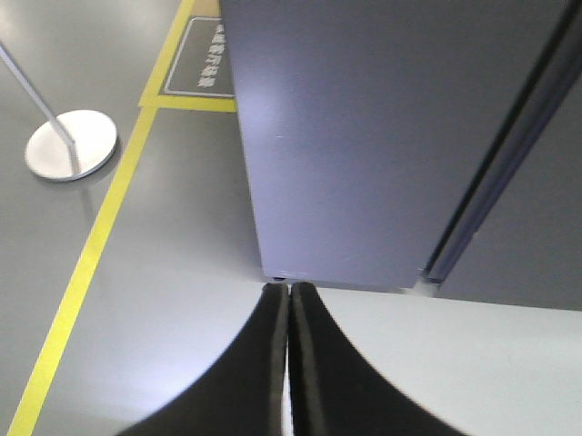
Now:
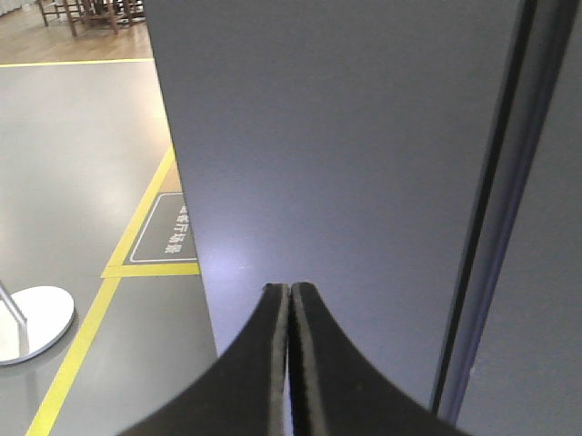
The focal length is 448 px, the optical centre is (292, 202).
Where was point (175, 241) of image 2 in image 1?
[208, 74]
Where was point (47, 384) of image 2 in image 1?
[101, 200]
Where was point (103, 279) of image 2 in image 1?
[140, 107]
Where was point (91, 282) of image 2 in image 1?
[130, 110]
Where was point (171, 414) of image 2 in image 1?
on the gripper
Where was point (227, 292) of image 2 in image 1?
[263, 155]
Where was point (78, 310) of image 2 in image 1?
[120, 136]
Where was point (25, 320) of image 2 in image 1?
[73, 142]
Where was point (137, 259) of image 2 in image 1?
[172, 89]
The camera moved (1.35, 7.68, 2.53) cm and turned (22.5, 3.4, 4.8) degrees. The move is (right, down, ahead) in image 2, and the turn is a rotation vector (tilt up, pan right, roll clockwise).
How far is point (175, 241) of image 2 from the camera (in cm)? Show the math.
In image 1: (208, 74)
Lens distortion: small
Corrected for the turn = (208, 74) rotated by (-22.5, -3.4, -4.8) degrees = (180, 261)
Shift in y = 261 - 241 = 20 px
Pixels from centre = 261 - 202 = 59 px
Depth = (focal length * move down - pixels from centre * move ahead) / shift = (448 * 7.68 - 59 * 2.53) / 20 = (3440.64 - 149.27) / 20 = 3291.37 / 20 = 164.6 cm
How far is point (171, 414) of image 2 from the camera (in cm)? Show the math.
In image 1: it moves with the camera, so can't triangulate
Depth by eye ~ 6.2 cm
